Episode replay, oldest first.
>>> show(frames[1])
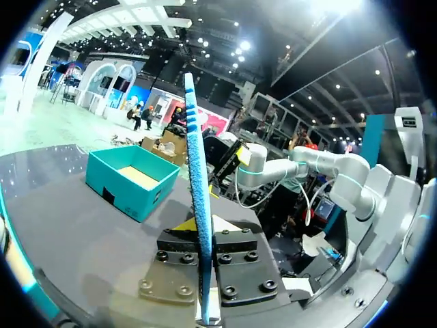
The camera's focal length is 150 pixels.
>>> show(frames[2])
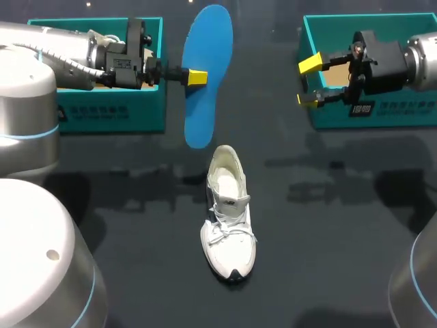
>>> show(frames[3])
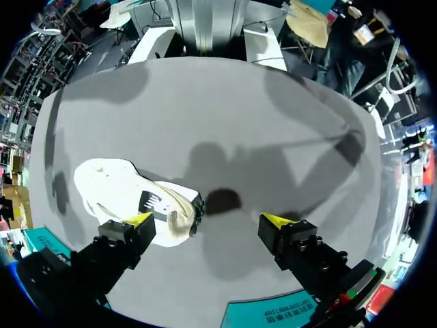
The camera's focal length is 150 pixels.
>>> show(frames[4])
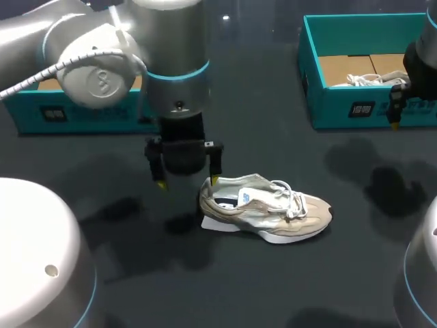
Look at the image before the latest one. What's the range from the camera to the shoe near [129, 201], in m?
0.18 m
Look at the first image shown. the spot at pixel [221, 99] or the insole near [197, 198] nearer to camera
the insole near [197, 198]
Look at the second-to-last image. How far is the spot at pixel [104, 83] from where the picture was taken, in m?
0.28 m
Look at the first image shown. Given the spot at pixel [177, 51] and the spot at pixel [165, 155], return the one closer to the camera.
the spot at pixel [165, 155]
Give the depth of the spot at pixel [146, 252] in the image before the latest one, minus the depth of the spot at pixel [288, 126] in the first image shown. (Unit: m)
-2.08 m
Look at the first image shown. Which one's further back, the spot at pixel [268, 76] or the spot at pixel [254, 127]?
the spot at pixel [268, 76]
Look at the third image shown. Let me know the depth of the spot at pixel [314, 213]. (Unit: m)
0.26 m
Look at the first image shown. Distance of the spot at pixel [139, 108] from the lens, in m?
5.02 m
